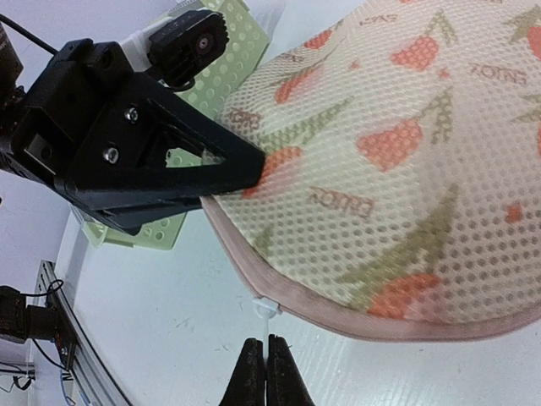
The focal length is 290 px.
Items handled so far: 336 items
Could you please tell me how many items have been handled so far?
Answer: So far, 336 items have been handled.
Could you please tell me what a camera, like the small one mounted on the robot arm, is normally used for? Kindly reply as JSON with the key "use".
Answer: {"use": "capturing images or video"}
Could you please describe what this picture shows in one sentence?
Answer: A black robot gripper holds the edge of a patterned mesh fabric item above a white surface, while the tips of another gripper reach towards it from the bottom of the view.
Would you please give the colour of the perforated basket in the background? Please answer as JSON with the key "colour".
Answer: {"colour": "light green"}
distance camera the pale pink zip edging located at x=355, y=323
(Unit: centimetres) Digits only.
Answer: 8
